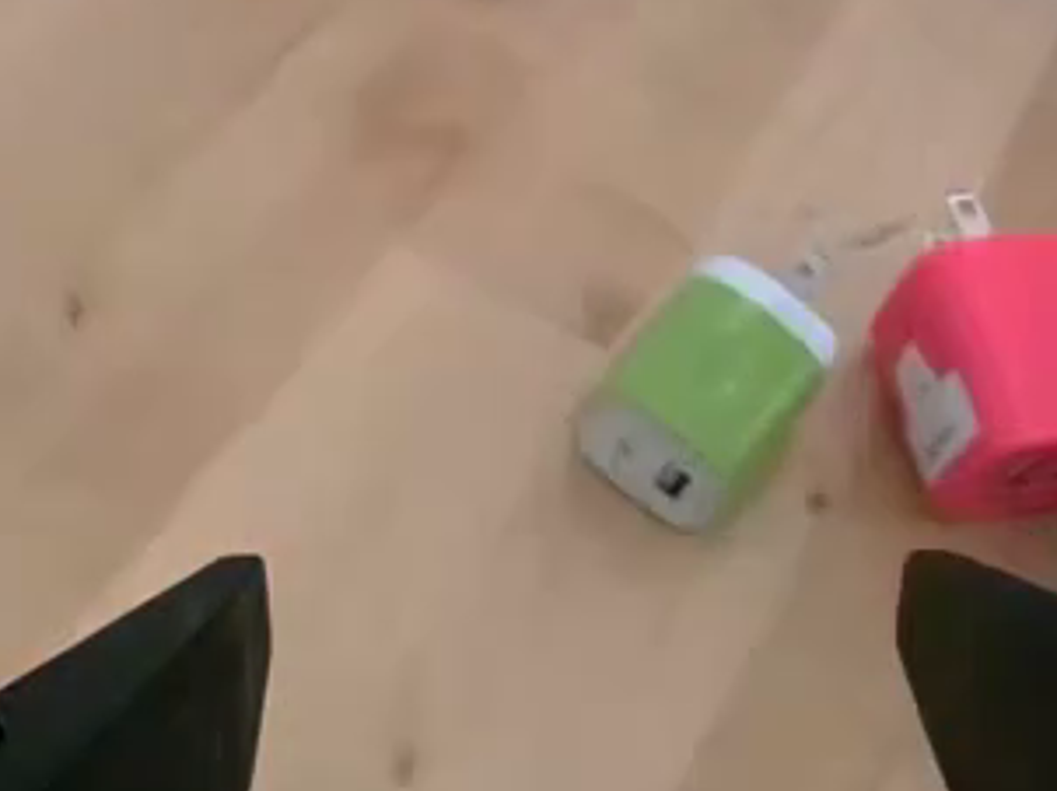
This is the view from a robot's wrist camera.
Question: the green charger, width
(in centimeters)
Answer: 3 centimeters.

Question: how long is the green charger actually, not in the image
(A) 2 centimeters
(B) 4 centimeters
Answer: (B) 4 centimeters

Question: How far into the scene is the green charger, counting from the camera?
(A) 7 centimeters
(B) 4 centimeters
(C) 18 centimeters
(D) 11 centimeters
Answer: (C) 18 centimeters

